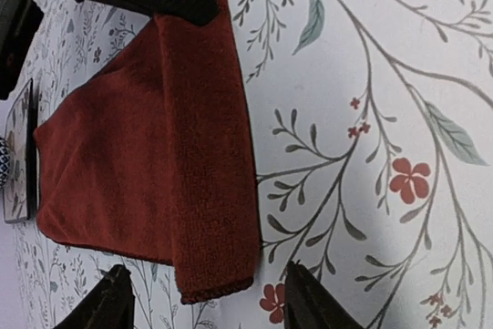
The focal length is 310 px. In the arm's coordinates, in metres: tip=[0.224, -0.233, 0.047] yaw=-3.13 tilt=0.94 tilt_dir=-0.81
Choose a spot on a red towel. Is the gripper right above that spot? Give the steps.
Red towel: at (148, 168)
Going straight down, the gripper lands at: (277, 256)
Gap right in the image ~ -0.081 m
Gap up in the image ~ 0.042 m
Image right, in the arm's axes = (cos(yaw), sin(yaw)) = (cos(-3.13), sin(-3.13)) = (-1.000, -0.012)
Image up, in the arm's axes = (-sin(yaw), cos(yaw)) = (0.012, -1.000)
Move = gap right * image right + gap up * image up = -0.081 * (-1.000, -0.012) + 0.042 * (0.012, -1.000) = (0.082, -0.041) m
New position = tip + move = (0.224, -0.233) + (0.082, -0.041) = (0.306, -0.274) m
Distance to move = sqrt(0.082**2 + (-0.041)**2) = 0.092 m
Lined up (within 0.02 m)? 0.092 >= 0.02, so no
